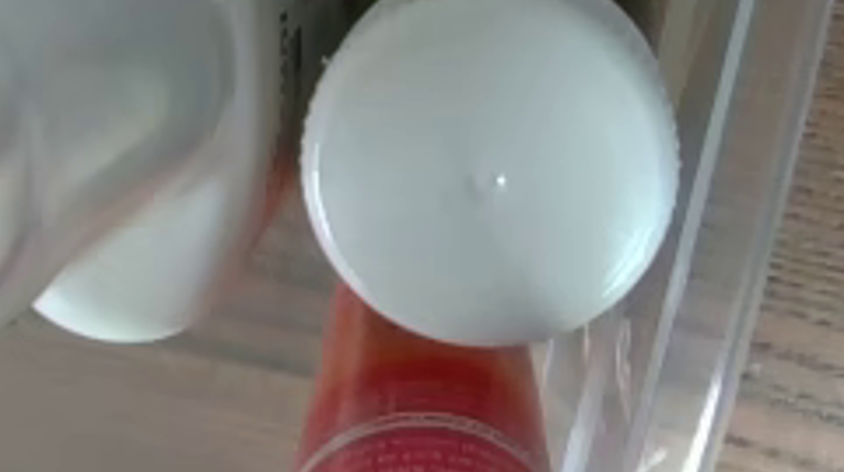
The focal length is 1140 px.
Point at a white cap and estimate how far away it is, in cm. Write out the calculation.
Location: (492, 152)
Endpoints: (302, 152), (677, 152)
Span in pixels = 677 - 302 = 375 px
Actual span ≈ 3.1 cm
Distance = focal length · actual span / span in pixels = 1140 · 3.1 / 375 = 9.4 cm
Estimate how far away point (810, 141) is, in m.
0.197
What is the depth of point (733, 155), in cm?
20.0
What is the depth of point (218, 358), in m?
0.229
